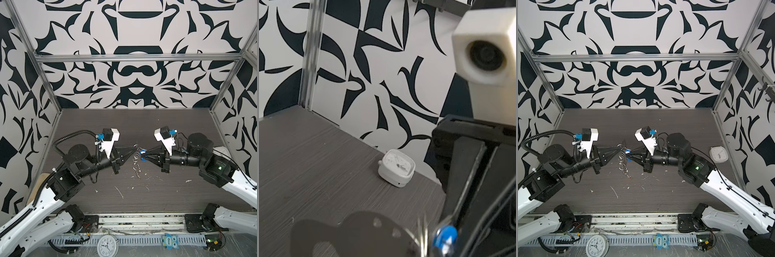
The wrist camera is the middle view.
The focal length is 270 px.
(1) What width must the gripper clear to close on the white square clock @ [396, 168]? Use meters. A rough figure will do.
Solution: roughly 0.09 metres
